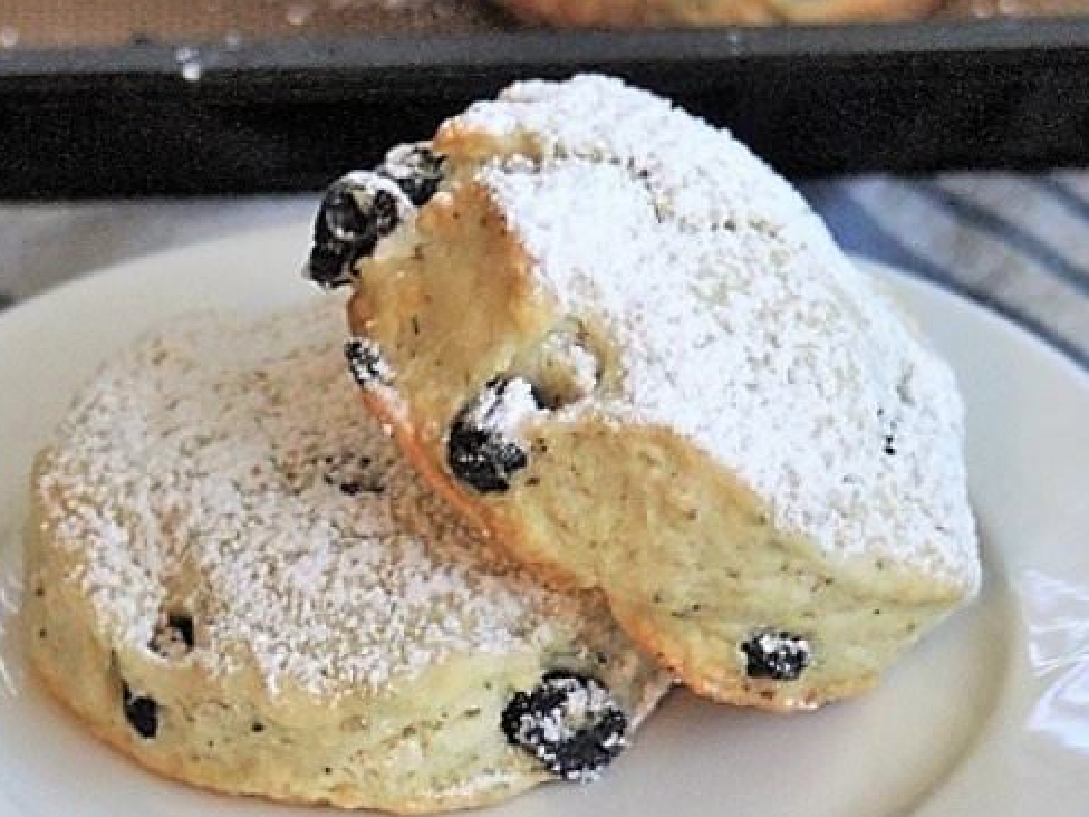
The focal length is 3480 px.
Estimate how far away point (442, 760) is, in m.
0.316
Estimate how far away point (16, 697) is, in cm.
33.1
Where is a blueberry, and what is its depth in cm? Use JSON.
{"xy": [567, 726], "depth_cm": 31.6}
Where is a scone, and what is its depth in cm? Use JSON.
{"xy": [659, 385], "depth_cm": 31.0}
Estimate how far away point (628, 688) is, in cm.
32.1
